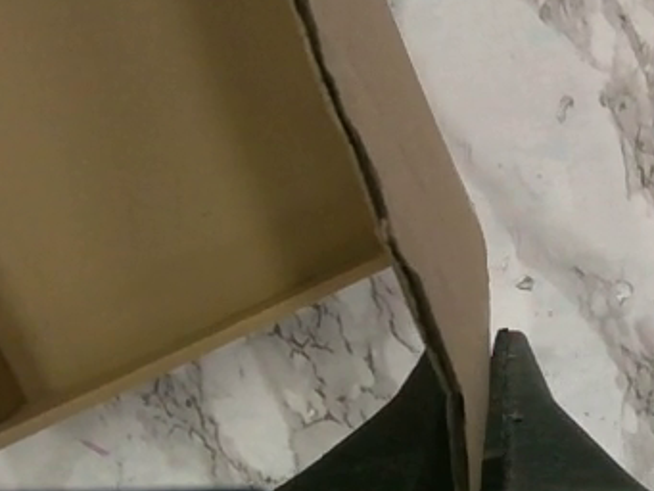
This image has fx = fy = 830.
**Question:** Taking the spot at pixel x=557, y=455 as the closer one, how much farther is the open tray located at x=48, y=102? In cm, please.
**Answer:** 27.0 cm

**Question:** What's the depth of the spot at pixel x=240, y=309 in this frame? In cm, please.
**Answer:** 35.4 cm

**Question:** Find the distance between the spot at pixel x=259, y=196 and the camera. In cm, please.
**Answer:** 35.3 cm

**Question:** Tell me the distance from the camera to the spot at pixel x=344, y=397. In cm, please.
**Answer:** 35.6 cm

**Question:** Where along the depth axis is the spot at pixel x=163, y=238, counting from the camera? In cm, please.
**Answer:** 35.4 cm

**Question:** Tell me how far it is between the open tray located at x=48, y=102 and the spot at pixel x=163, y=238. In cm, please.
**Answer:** 6.7 cm

